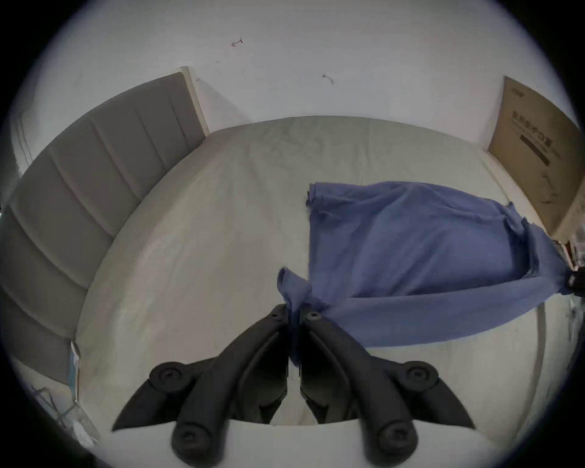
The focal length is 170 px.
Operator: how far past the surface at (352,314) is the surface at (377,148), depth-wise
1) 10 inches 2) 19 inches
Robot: 1
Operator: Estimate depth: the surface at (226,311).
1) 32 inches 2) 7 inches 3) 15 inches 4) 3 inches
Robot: 2
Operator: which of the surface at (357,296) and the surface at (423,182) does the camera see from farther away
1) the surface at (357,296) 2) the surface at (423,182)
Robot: 2
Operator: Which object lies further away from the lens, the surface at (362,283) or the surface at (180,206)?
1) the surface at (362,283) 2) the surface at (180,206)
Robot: 2
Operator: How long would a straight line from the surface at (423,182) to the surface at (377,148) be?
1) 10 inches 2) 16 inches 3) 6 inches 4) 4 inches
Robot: 3
